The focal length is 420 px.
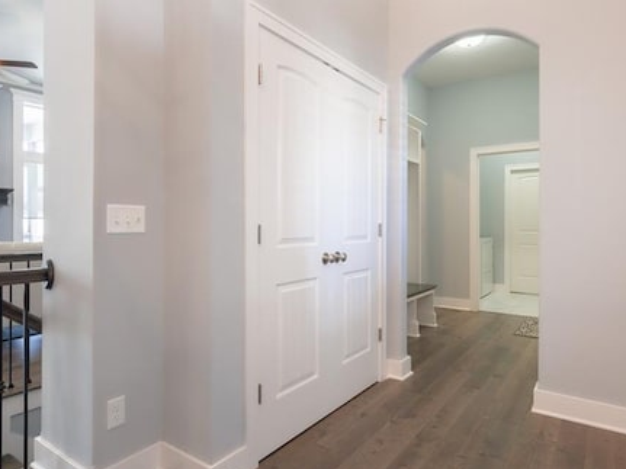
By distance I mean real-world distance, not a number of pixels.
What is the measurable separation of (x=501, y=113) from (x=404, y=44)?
8.90ft

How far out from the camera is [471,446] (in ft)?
7.05

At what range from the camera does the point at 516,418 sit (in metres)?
2.44

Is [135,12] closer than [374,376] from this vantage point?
Yes

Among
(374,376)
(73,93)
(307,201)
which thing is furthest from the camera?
(374,376)

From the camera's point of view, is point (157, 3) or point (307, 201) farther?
point (307, 201)

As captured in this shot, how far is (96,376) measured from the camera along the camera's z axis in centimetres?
174

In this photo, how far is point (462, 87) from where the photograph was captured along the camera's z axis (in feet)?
17.7

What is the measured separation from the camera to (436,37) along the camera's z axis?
2845 millimetres

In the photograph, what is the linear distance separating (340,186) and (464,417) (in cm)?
154

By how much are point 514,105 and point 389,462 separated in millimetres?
4549

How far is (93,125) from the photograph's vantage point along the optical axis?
66.3 inches

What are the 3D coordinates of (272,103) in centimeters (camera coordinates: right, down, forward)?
(-20, -64, 204)

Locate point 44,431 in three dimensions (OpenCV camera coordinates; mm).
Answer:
(-1204, 884, 1981)

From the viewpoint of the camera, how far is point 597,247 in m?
2.31

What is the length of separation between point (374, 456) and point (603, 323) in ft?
4.81

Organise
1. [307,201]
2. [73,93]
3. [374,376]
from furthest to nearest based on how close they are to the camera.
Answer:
[374,376]
[307,201]
[73,93]

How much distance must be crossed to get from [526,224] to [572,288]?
4.60m

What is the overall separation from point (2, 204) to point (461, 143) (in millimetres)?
6847

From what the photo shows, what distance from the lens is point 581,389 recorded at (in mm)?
2389

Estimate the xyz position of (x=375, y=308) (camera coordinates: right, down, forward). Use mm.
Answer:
(444, 515, 2962)

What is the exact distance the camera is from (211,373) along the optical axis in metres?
1.77

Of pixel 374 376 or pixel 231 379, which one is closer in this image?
pixel 231 379
